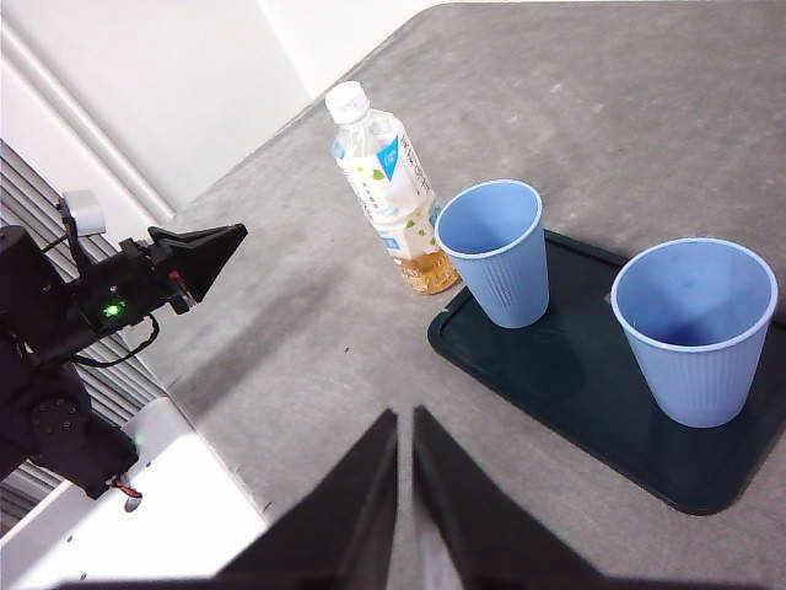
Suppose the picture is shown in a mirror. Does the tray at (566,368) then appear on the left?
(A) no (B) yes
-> B
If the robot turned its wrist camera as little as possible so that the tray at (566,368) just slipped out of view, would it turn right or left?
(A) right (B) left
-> B
